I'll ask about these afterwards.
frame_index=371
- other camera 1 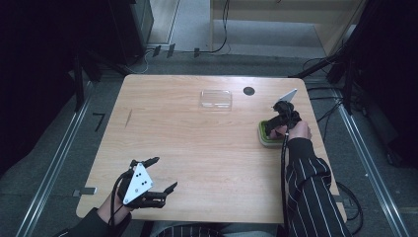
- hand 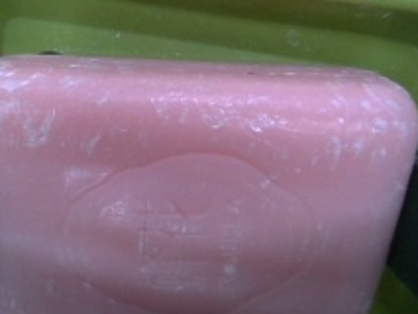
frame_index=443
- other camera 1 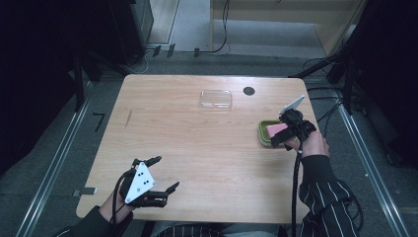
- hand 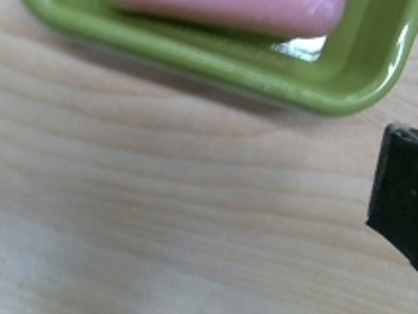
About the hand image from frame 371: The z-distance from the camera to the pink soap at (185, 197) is 7.1 cm.
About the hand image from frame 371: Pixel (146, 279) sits 7.7 cm from the camera.
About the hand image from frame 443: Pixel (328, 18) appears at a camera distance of 13.2 cm.
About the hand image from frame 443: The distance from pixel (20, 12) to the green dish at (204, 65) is 7.7 cm.
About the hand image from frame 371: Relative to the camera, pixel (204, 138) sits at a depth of 6.8 cm.
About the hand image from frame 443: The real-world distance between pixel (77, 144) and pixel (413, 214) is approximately 12.0 cm.
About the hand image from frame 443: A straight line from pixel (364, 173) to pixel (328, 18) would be 7.9 cm long.
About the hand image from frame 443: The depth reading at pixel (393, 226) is 9.3 cm.
